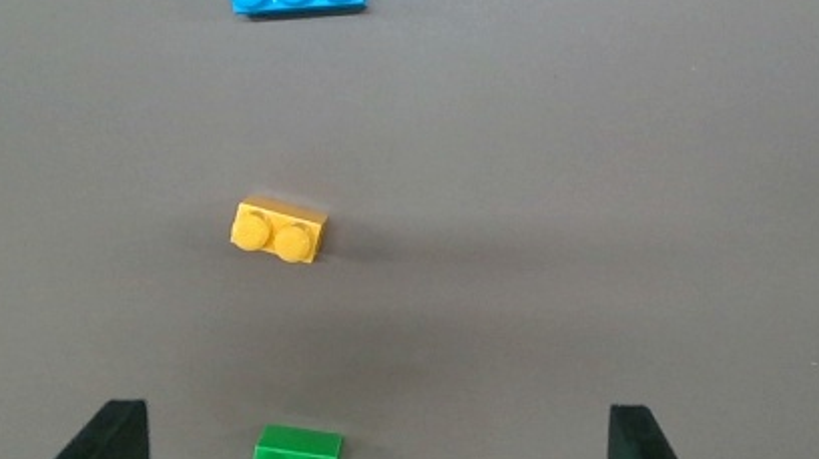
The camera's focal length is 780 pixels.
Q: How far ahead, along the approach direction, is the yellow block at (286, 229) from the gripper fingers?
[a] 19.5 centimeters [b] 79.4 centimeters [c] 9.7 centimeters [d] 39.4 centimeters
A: d
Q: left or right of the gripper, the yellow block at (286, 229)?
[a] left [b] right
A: a
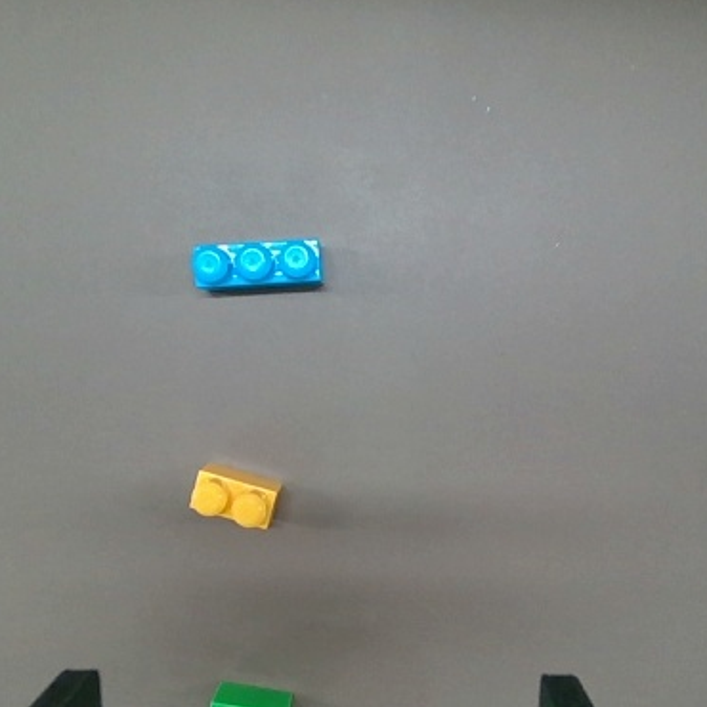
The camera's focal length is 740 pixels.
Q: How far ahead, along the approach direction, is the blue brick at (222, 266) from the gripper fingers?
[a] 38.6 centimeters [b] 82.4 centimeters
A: a
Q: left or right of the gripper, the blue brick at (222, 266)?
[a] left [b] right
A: a
